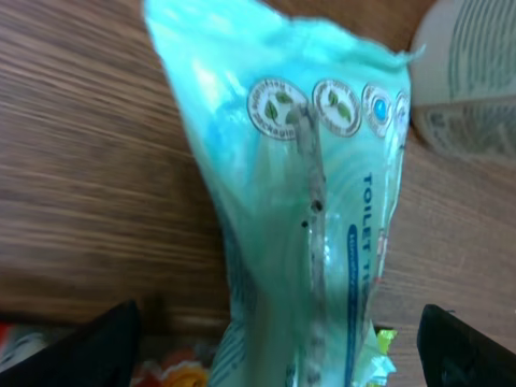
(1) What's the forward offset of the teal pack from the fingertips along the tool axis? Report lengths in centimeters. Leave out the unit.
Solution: 1.4
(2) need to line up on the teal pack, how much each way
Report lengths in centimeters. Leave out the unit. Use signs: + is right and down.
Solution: [+0.0, -3.6]
